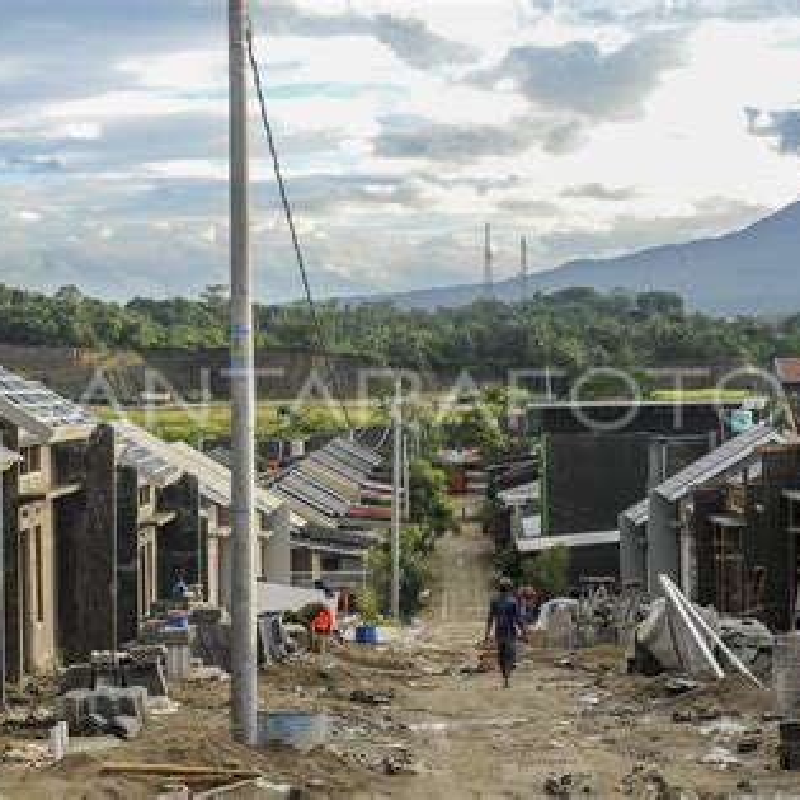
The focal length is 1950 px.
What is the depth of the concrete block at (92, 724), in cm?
1778.1
